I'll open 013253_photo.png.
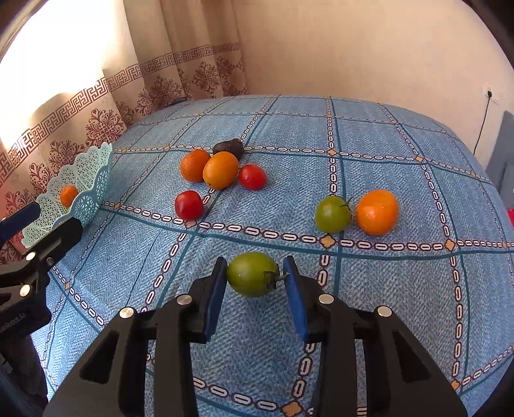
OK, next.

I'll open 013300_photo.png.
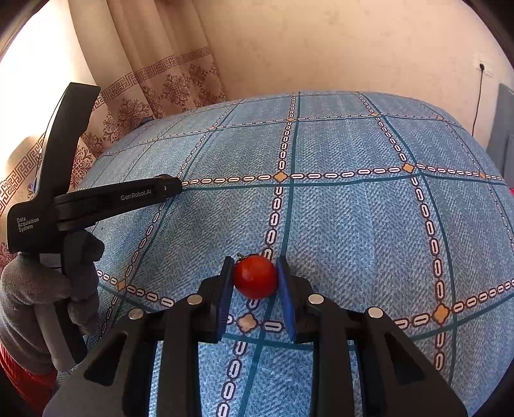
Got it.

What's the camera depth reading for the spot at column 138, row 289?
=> 13.7 cm.
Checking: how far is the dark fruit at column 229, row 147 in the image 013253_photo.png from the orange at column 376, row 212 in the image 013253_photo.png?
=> 17.0 cm.
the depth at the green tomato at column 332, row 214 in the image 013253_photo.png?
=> 13.9 cm.
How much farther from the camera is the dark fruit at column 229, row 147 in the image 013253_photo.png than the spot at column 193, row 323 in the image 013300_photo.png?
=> 15.6 cm.
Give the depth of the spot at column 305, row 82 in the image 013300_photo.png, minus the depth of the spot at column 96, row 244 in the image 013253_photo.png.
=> 60.8 cm.
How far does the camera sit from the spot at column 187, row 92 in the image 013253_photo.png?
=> 60.5 cm.
